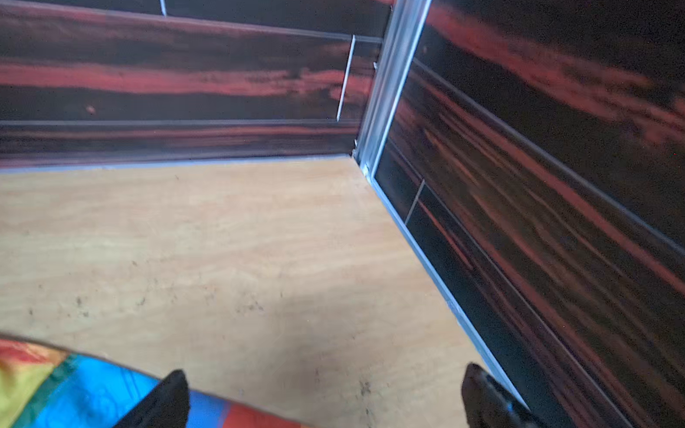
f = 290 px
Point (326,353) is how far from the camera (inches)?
Around 9.5 in.
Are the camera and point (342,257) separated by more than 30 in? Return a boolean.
false
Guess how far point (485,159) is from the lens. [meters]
0.324 m, roughly.
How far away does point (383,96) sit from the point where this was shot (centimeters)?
Point (383,96) sits about 44.7 cm away.
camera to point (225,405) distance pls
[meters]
0.193 m or so.
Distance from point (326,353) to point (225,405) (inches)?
Just about 3.3 in.
